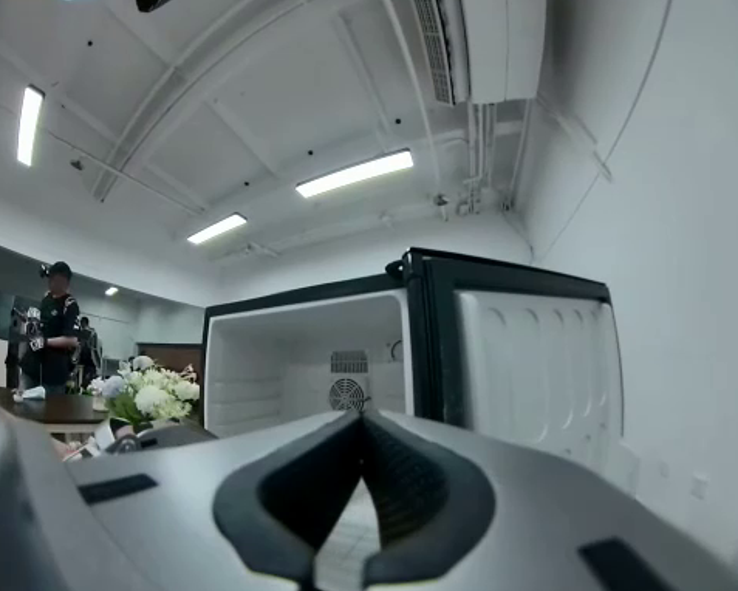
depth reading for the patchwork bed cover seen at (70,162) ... Not found.
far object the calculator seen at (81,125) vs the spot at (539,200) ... Not in frame.
the spot at (325,135) distance from lens ... 2.24 m.
greater camera distance (the spot at (198,135), the spot at (395,254)) ... The spot at (395,254).
fridge (x, y) ... (310,358)
